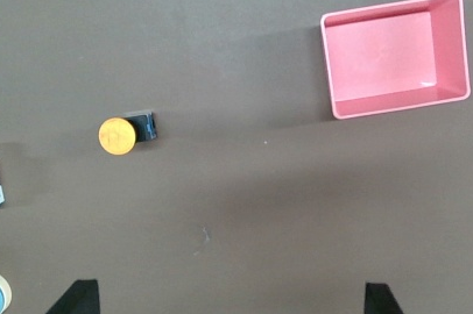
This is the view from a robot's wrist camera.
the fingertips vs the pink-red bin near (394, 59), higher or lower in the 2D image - lower
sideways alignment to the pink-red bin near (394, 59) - right: 164mm
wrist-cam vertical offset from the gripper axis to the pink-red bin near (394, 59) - up: 100mm
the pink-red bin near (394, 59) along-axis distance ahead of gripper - 374mm
